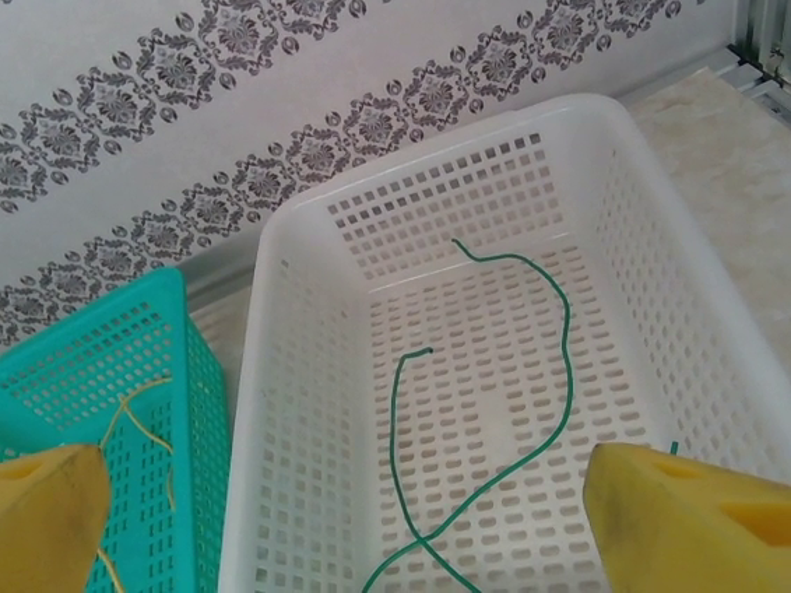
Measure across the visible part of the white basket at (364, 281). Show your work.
Real size ~ 27.2 cm
Edges: (246, 344), (766, 344)
Size in the image = 766 - 246 = 520 px
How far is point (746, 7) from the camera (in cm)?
46.3
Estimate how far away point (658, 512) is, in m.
0.07
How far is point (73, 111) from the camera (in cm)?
44.8
